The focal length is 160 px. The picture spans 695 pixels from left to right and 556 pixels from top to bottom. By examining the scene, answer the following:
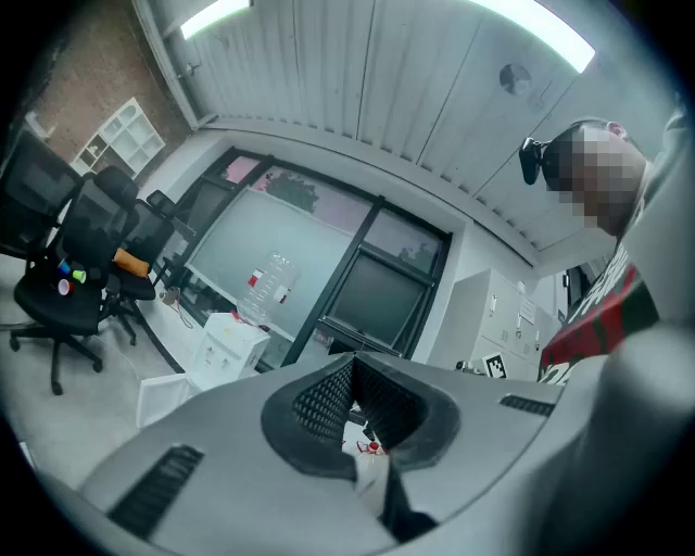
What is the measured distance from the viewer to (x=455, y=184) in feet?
4.800

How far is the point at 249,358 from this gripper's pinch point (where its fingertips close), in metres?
0.900

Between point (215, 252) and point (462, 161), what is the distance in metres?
2.766

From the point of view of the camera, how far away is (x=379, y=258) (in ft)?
5.118

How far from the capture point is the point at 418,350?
1.258 meters

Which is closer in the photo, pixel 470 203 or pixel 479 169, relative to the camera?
pixel 479 169

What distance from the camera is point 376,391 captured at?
3.20 inches

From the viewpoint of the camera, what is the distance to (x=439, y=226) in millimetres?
1705

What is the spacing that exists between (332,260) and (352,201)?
77.0 centimetres

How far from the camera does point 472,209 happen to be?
56.74 inches

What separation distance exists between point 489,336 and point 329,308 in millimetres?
1213

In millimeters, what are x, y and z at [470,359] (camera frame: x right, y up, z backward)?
(639, -446, -694)

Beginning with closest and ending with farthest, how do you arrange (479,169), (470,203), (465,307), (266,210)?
(465,307), (479,169), (470,203), (266,210)

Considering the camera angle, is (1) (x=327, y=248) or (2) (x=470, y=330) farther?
(1) (x=327, y=248)

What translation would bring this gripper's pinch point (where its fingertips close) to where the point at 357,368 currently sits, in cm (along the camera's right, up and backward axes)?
(-0.2, -0.6, 1.3)

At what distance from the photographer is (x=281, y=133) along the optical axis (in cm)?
162.8

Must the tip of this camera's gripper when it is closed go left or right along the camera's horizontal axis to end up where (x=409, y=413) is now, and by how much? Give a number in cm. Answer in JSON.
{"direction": "right", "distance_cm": 2.0}

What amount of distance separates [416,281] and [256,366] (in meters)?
1.687

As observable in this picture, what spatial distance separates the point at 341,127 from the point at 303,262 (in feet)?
5.165

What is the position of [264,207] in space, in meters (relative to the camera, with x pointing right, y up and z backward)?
(-1.004, 0.803, -1.755)

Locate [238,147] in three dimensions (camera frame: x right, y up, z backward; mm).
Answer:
(-1794, 2086, -1968)

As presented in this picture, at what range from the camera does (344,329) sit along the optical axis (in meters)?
1.360

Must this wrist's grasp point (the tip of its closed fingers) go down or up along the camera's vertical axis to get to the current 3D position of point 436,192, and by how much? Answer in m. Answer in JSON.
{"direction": "up", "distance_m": 0.897}

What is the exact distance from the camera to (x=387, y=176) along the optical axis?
5.006ft

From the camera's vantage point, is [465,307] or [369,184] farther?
[369,184]

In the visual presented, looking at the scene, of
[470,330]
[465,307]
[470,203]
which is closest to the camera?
[470,330]

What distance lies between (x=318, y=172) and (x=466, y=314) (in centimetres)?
217.3
